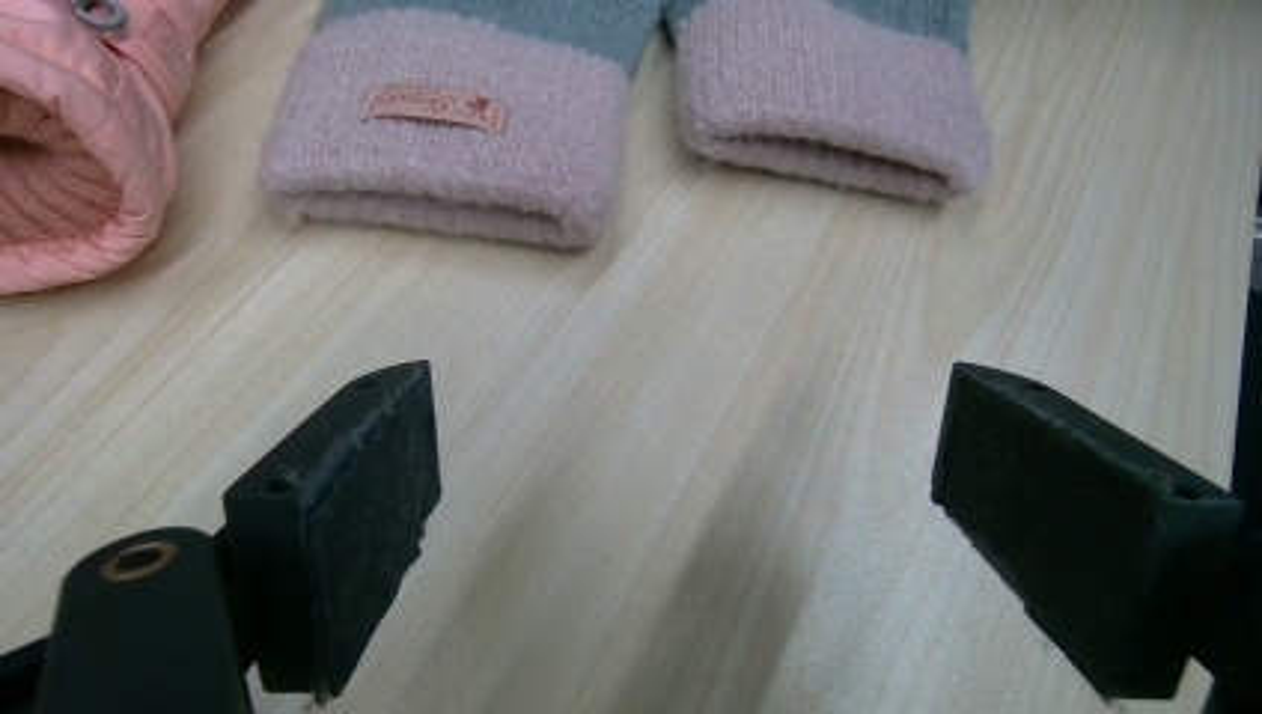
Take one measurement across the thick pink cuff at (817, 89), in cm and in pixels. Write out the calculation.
Actual size ≈ 8.0 cm
Endpoints: (682, 63), (983, 123)
Size in pixels = √((983 − 682)² + (123 − 63)²) = 307 px
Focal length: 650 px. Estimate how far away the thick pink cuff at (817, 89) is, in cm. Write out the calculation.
Distance from the camera = focal length × actual size ÷ size in pixels = 650 × 8.0 ÷ 307 = 16.9 cm
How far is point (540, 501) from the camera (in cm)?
12.5
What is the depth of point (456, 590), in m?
0.116
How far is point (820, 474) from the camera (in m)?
0.133
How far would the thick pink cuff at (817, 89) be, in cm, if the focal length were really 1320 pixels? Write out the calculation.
Distance from the camera = focal length × actual size ÷ size in pixels = 1320 × 8.0 ÷ 307 = 34.4 cm
